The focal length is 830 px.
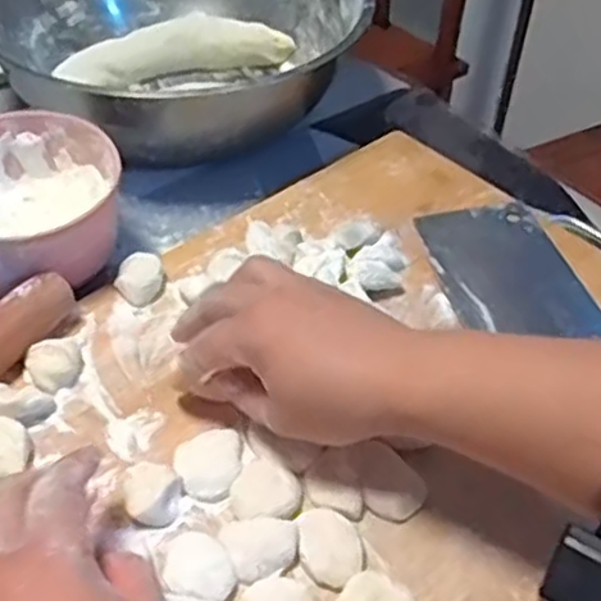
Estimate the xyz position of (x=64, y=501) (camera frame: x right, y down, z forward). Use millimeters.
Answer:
(-90, 77, 321)

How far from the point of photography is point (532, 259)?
545mm

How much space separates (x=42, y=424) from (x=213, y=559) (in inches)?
4.98

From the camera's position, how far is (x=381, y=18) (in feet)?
4.93

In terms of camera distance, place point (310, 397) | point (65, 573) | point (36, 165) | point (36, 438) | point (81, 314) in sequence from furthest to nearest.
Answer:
1. point (36, 165)
2. point (81, 314)
3. point (36, 438)
4. point (310, 397)
5. point (65, 573)

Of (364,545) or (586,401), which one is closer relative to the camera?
(586,401)

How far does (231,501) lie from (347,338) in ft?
0.34

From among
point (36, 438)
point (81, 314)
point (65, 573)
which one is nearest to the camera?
point (65, 573)

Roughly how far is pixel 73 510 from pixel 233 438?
12.2 cm

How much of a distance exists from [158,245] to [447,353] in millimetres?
274

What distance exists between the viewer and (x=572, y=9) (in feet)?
4.84

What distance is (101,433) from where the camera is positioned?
1.438 feet

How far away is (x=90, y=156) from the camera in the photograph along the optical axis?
1.764 feet

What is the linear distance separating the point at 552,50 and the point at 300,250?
1265 mm

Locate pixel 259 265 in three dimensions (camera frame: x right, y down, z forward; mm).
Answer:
(-21, -18, 429)

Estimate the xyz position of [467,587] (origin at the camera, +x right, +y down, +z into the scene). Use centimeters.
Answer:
(7.8, 13.5, 38.8)

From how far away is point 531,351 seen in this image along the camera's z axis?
346mm

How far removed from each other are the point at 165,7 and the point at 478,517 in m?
0.57

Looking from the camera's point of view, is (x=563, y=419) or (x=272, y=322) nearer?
(x=563, y=419)

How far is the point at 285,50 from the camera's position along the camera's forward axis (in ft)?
2.41

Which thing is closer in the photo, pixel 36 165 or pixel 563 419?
pixel 563 419

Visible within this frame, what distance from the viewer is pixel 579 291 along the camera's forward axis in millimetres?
523

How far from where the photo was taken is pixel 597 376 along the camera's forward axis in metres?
0.33
